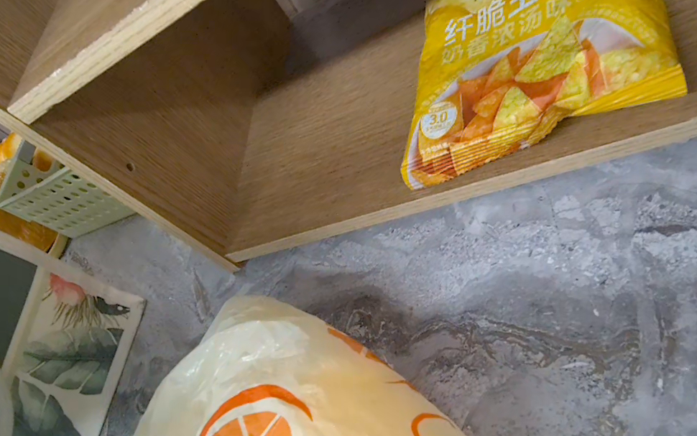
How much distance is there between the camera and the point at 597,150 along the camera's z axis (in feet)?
0.761

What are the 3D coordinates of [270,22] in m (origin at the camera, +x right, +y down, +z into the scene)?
(-0.073, -0.165, 0.475)

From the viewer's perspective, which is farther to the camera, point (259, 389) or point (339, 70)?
point (339, 70)

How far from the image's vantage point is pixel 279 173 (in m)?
0.362

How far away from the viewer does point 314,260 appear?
1.075 feet

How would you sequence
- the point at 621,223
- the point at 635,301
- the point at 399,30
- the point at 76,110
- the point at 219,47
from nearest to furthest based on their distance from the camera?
the point at 635,301 → the point at 621,223 → the point at 76,110 → the point at 399,30 → the point at 219,47

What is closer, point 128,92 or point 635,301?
point 635,301

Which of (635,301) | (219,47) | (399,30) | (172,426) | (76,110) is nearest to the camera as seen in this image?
(172,426)

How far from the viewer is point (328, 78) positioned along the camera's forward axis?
382mm

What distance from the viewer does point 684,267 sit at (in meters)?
0.204

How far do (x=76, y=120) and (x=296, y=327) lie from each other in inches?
7.14

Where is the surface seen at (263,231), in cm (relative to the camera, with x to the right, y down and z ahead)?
(-6.1, 1.1, 34.1)

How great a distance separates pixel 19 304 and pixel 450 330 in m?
0.310

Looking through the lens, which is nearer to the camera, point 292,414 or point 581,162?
point 292,414

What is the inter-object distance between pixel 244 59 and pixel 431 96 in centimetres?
21.1

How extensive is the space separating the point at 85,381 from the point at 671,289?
40.9 centimetres

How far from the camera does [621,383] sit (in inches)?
7.60

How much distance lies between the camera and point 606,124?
0.233 metres

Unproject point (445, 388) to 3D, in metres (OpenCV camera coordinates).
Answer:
(0.048, 0.081, 0.232)

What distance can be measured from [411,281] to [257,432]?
13.7 cm

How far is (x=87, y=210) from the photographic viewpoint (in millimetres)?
503

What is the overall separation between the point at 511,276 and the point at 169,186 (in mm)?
224

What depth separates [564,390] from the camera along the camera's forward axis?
0.203 m
